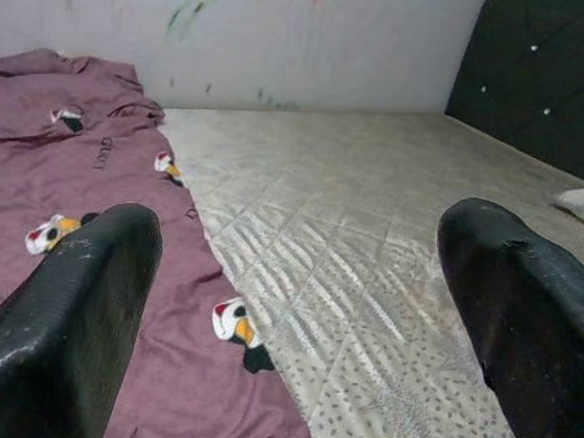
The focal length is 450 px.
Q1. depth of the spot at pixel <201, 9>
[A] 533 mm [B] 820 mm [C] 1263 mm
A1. C

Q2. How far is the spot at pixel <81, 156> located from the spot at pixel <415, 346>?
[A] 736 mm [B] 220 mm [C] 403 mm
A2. A

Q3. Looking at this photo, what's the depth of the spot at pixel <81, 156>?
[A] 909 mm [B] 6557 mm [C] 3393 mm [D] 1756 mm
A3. A

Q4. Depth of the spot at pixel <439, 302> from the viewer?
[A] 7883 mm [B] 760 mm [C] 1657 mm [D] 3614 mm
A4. B

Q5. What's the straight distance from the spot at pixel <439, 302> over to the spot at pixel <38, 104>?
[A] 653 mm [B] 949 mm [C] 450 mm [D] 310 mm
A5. B

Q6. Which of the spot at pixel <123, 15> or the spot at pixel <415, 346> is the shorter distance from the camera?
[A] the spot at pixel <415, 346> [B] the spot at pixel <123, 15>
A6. A

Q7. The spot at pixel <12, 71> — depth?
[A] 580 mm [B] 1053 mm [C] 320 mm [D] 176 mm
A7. B

